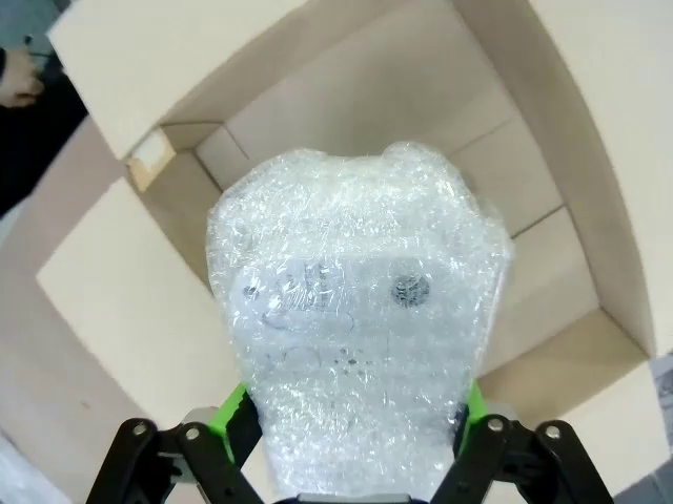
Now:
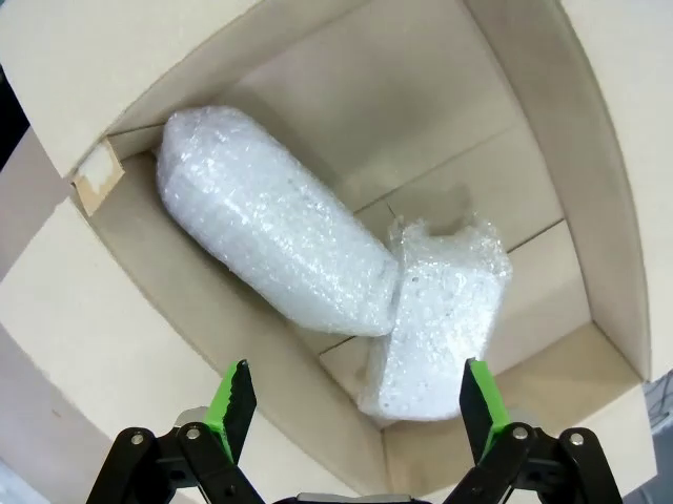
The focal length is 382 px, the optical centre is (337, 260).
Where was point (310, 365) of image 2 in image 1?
hidden
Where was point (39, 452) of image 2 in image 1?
[66, 444]
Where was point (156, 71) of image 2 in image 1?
[202, 72]
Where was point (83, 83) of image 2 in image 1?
[140, 81]
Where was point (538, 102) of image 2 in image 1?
[529, 96]
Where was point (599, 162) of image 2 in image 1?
[583, 142]
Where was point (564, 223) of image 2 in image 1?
[564, 209]
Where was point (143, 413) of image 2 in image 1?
[176, 377]
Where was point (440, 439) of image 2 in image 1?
hidden
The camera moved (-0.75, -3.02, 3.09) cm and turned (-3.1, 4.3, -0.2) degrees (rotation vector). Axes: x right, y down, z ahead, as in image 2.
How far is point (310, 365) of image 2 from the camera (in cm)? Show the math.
Match in image 1: hidden, so can't triangulate
Estimated depth ≈ 31.5 cm
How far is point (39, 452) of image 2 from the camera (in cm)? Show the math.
Match in image 1: (66, 444)
Lens distortion: too large to triangulate
Estimated depth ≈ 46.2 cm
